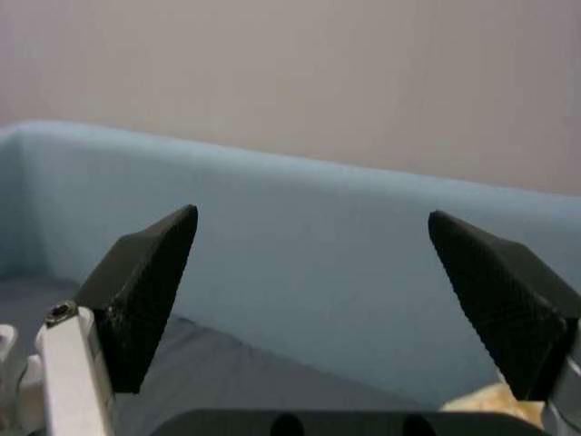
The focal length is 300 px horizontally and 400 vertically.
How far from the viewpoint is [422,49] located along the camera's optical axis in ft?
2.24

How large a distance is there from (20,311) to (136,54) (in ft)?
1.89

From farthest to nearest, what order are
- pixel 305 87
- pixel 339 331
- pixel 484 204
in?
pixel 305 87 → pixel 339 331 → pixel 484 204

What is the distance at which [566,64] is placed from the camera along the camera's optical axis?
62.3 cm

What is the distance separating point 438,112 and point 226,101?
0.54m

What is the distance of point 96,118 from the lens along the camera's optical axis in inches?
37.09

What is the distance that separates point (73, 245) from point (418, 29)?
3.078ft

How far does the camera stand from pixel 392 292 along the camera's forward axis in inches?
21.03

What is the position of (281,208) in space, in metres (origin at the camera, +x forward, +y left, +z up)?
(0.559, 0.012, 0.015)

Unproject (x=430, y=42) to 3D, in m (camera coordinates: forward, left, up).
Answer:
(0.677, -0.330, 0.306)

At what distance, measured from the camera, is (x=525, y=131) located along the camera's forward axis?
2.131 feet

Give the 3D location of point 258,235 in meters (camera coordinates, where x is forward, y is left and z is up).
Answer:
(0.598, 0.060, -0.025)

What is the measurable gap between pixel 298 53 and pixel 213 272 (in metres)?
0.46

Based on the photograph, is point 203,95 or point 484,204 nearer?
point 484,204

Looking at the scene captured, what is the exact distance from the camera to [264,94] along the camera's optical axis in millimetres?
787

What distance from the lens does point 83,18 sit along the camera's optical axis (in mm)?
891

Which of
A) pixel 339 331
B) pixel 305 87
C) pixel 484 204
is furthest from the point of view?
pixel 305 87

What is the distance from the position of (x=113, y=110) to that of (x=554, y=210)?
105.0 centimetres

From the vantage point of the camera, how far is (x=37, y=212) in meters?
0.72

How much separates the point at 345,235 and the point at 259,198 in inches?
6.71

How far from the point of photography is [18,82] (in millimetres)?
1007

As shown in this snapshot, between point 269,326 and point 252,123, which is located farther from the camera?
point 252,123

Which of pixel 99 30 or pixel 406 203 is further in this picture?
pixel 99 30
